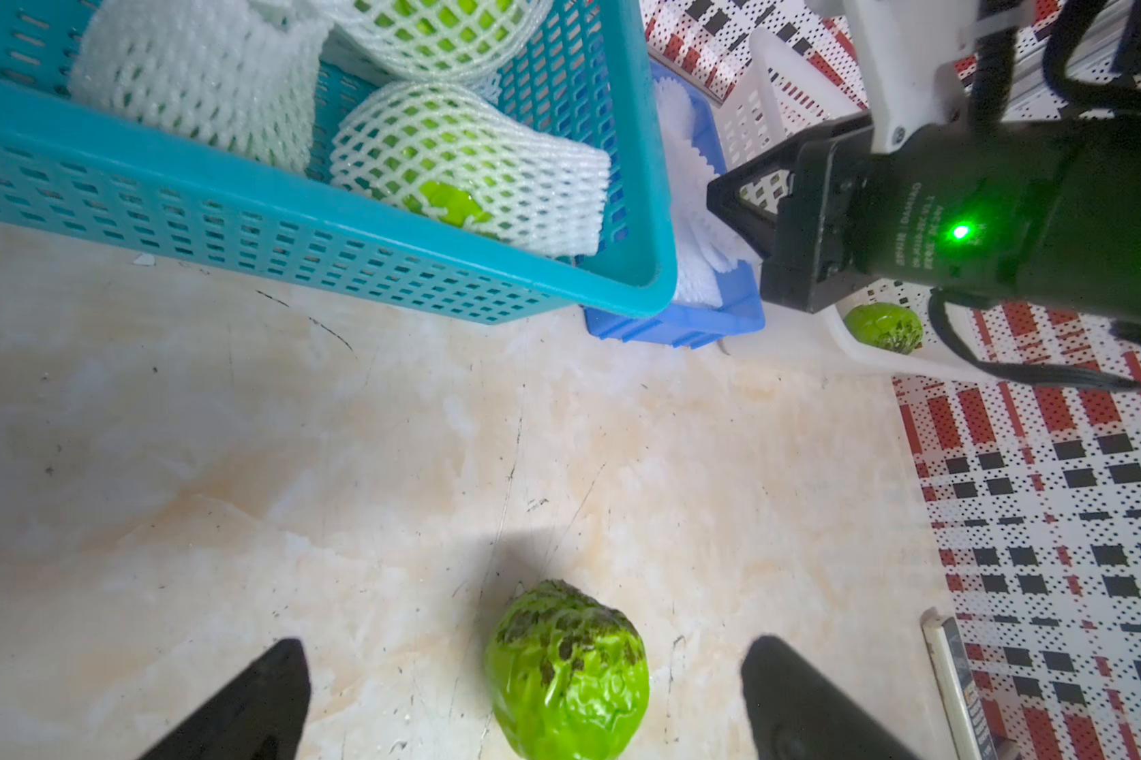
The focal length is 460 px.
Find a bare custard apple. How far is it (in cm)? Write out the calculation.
Location: (567, 677)
Edges: (489, 641), (640, 724)
Size in pixels = sqrt((640 - 489)^2 + (724 - 641)^2) = 172 px
Physical size: about 6.9 cm
Distance from the camera = focal length * physical size / size in pixels = 460 * 6.9 / 172 = 18.5 cm
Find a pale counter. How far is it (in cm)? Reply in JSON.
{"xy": [217, 459], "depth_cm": 18.6}
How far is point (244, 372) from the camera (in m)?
0.199
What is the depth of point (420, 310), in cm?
24.2
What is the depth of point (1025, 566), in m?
0.549
